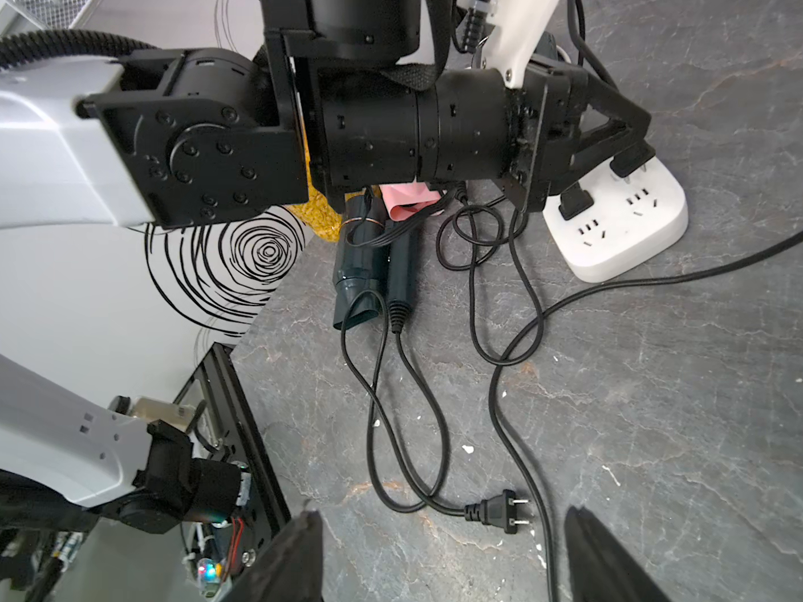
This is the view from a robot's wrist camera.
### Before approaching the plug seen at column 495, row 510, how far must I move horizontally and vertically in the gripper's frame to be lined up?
right: 0.04 m, down: 0.16 m

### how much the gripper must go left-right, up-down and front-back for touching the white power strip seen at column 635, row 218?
right: 0.15 m, up: 0.01 m, forward: 0.24 m

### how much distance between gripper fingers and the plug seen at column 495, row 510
0.21 m

